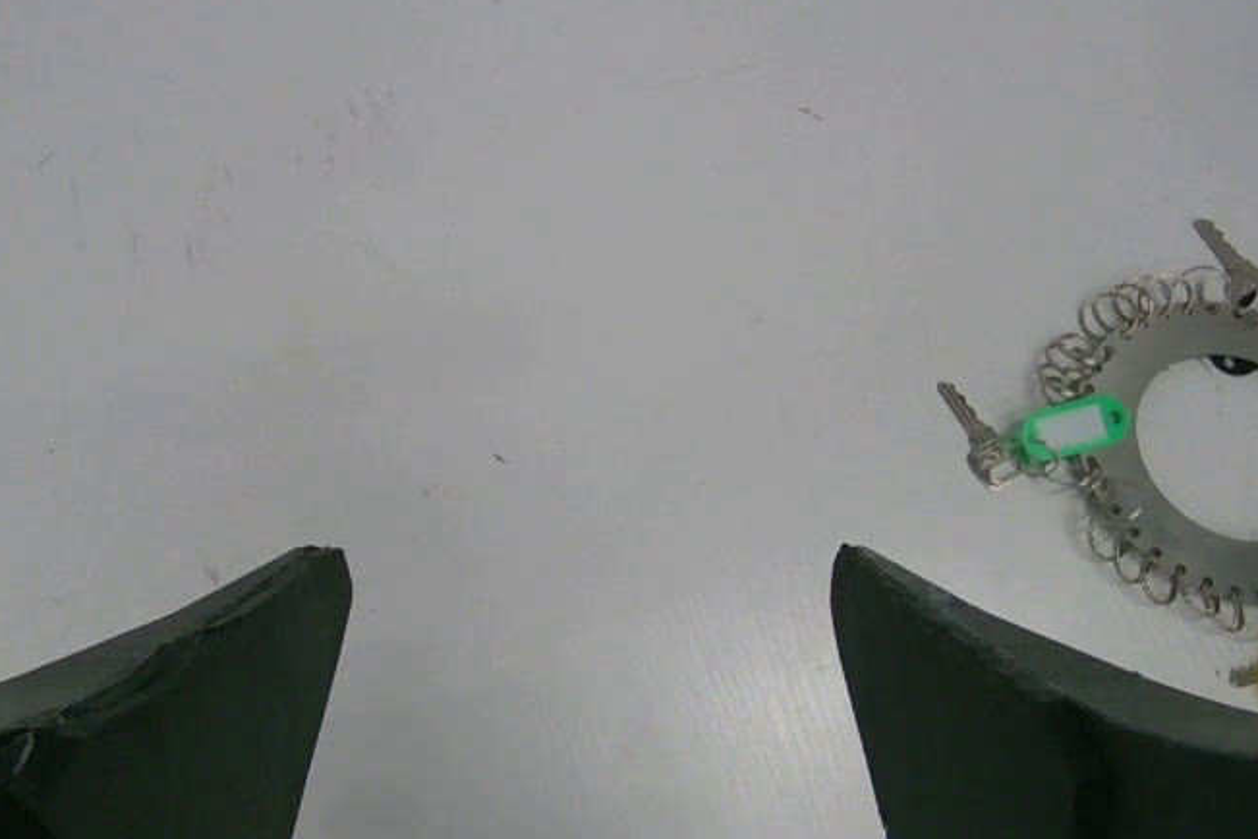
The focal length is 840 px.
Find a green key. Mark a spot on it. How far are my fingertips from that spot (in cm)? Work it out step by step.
Where the fingertips would meet: pixel (583, 565), depth ≈ 14.9 cm
Green key: pixel (1079, 426), depth ≈ 35.7 cm
Forward = object depth - fingertip depth = 35.7 - 14.9 = 20.8 cm
Right of the fingertips ≈ 21.0 cm
Down from the fingertips ≈ -3.3 cm
Distance = sqrt(forward^2 + right^2 + down^2) = sqrt(20.8^2 + 21.0^2 + (-3.3)^2) = 29.7 cm
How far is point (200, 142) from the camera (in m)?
0.43
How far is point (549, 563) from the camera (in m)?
0.36
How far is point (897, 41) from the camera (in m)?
0.42
